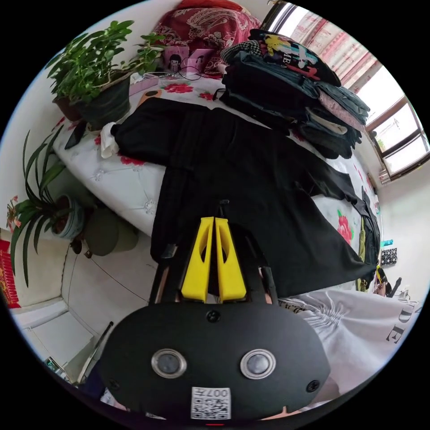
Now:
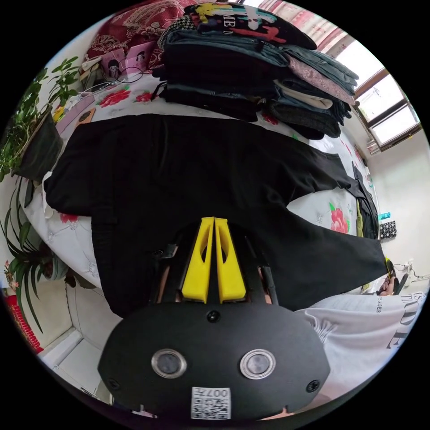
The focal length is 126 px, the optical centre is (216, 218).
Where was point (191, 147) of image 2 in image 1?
[248, 141]
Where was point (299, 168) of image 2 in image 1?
[317, 175]
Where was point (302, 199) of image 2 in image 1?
[317, 198]
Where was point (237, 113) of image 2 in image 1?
[275, 126]
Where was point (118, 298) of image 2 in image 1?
[172, 234]
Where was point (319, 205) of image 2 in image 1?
[329, 208]
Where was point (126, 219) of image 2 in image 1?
[201, 172]
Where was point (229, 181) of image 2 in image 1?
[271, 169]
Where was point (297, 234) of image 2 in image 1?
[314, 218]
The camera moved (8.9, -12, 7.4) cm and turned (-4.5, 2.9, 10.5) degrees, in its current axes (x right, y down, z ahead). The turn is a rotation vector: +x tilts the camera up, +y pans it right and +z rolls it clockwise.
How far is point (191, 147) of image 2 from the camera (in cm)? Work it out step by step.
Same point in image 1: (248, 141)
Lens distortion: too large to triangulate
Depth by eye: about 24.6 cm
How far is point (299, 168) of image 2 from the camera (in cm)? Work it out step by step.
Same point in image 1: (317, 175)
Lens distortion: too large to triangulate
Depth by eye: about 33.4 cm
